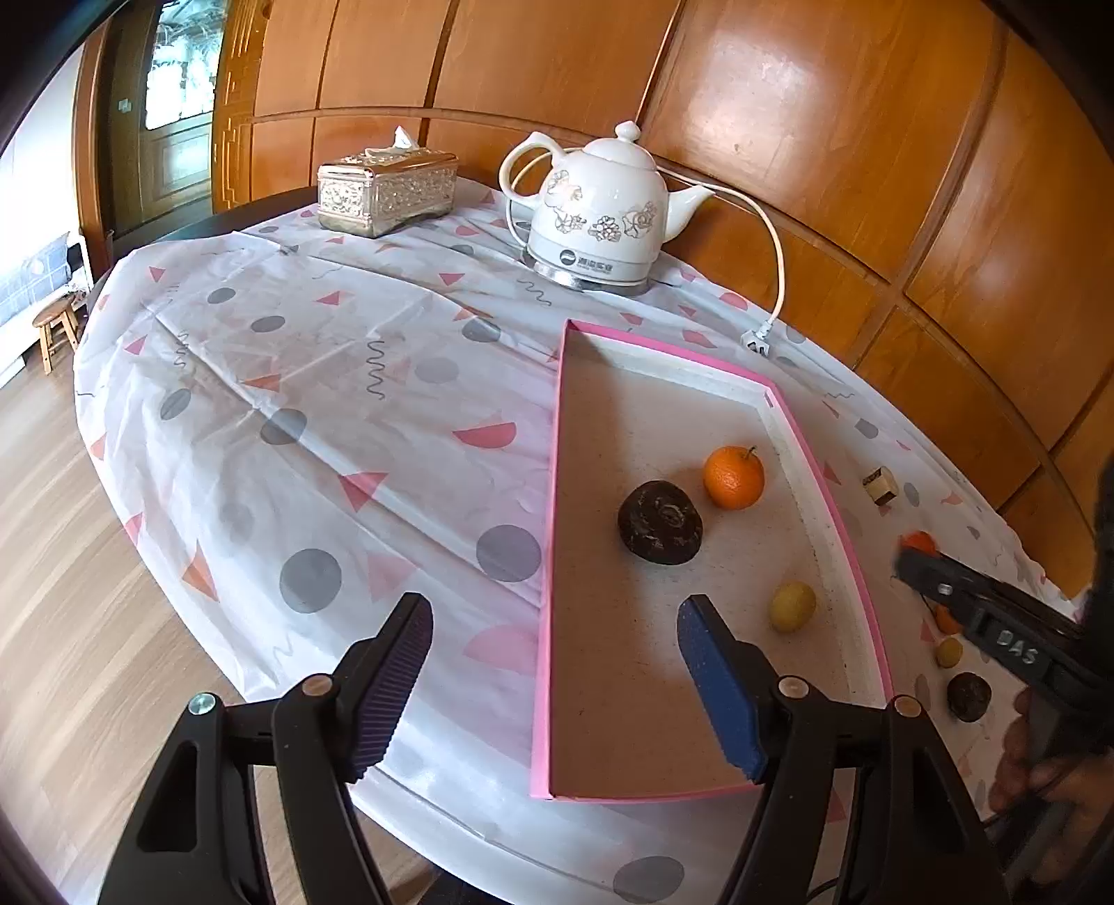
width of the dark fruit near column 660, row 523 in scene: 0.043 m
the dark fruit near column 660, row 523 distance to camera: 0.201 m
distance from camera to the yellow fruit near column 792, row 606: 0.190 m
